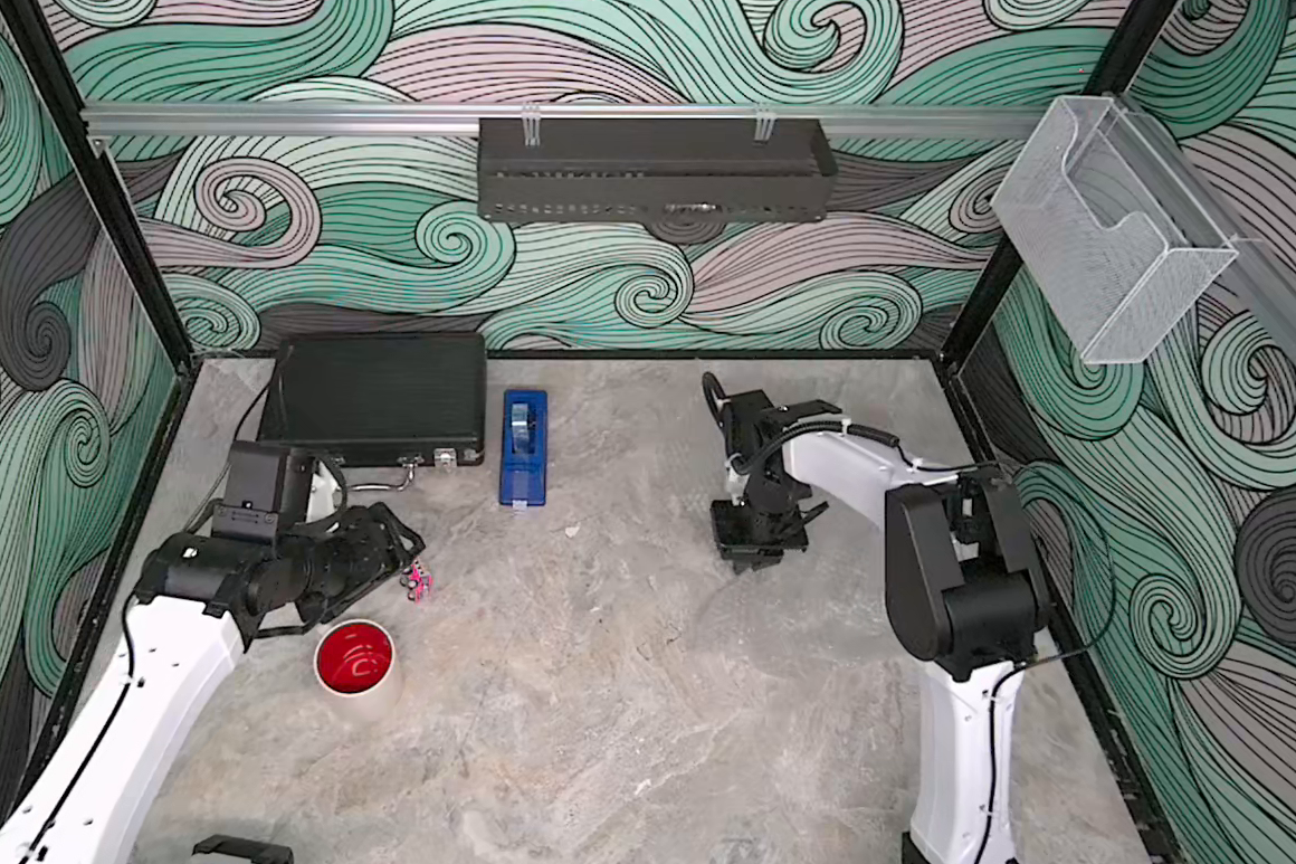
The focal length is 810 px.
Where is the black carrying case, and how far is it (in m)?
(321, 406), 1.101 m
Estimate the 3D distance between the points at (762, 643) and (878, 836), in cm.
21.8
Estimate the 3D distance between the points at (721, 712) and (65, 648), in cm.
77.4
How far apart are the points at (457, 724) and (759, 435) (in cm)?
44.5
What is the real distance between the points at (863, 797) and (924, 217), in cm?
74.1
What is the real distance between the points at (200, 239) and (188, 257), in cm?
4.1
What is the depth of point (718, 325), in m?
1.24
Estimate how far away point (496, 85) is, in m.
0.97
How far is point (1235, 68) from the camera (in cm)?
78.7
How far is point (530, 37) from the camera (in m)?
0.90
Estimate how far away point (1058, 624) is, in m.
0.99
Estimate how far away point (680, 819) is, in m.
0.82
